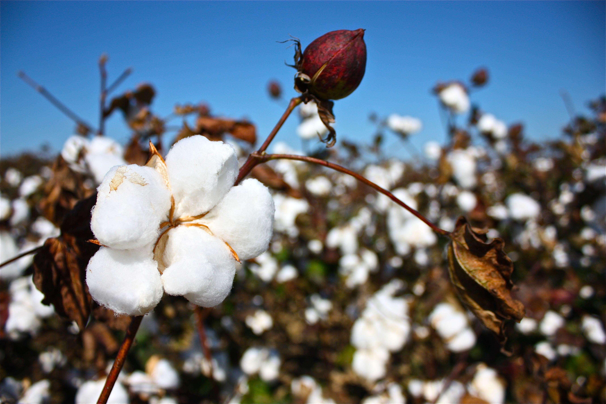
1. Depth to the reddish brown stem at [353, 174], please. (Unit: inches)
8.5
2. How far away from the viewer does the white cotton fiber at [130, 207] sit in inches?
6.2
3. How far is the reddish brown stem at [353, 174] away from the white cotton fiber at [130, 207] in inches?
4.3
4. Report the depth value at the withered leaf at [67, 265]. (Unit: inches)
8.9
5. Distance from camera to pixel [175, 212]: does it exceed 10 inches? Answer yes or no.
no
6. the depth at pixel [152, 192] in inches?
6.6
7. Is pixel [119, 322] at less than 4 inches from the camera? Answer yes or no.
no
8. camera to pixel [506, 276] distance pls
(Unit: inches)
8.8
